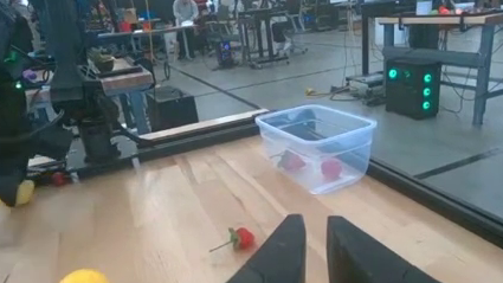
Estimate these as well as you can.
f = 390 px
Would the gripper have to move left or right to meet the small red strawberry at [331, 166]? right
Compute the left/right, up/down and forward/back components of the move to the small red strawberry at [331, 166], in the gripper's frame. 63 millimetres to the right, then 116 millimetres down, then 411 millimetres forward
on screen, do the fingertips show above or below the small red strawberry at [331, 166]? below
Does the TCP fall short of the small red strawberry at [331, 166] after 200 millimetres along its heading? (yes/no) yes
